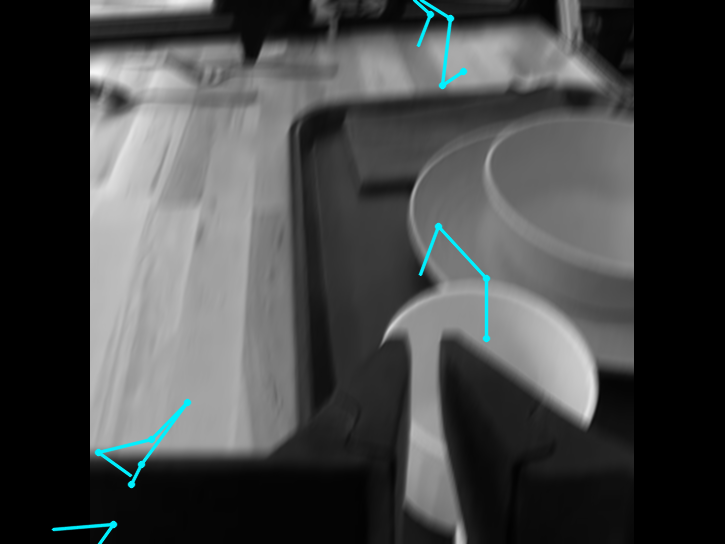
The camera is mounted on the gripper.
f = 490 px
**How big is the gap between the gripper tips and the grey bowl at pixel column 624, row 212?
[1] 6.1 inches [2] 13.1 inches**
[2] 13.1 inches

